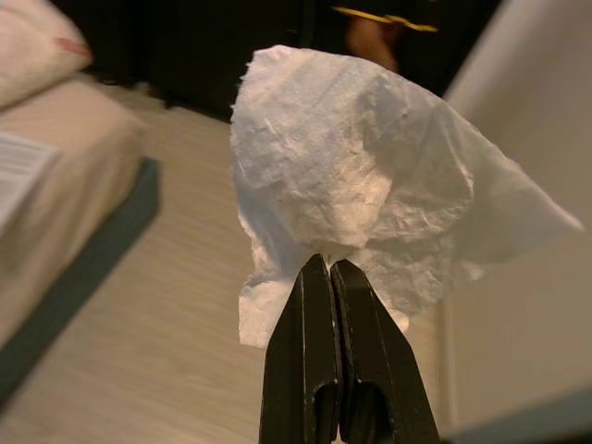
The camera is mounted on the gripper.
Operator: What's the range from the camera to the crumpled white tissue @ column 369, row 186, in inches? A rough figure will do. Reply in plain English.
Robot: Looking through the camera, the crumpled white tissue @ column 369, row 186 is about 4 in away.
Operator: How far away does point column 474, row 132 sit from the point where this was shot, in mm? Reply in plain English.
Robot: The camera sees point column 474, row 132 at a depth of 89 mm.
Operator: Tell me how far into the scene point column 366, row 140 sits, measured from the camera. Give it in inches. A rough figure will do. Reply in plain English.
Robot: In camera coordinates, point column 366, row 140 has a depth of 4 in.
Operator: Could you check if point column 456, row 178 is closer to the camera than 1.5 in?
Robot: no
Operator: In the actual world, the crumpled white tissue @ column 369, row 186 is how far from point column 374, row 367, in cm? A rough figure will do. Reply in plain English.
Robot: The segment joining the crumpled white tissue @ column 369, row 186 and point column 374, row 367 has a length of 5 cm.
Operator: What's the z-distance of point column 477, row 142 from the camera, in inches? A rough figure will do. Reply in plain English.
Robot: Along the camera's viewing axis, point column 477, row 142 is 4 in out.
